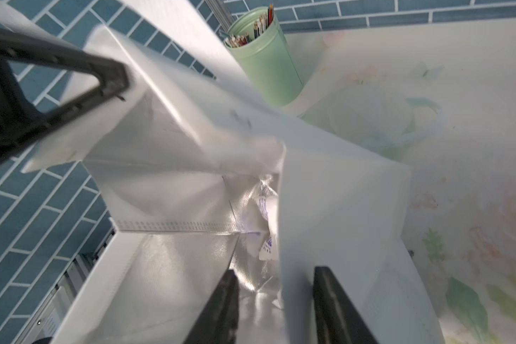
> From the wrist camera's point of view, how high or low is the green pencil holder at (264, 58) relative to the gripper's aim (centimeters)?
up by 1.9
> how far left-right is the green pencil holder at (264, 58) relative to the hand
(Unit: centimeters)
left by 1.6
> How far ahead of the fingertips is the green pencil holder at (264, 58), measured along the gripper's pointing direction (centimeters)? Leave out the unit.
40.4
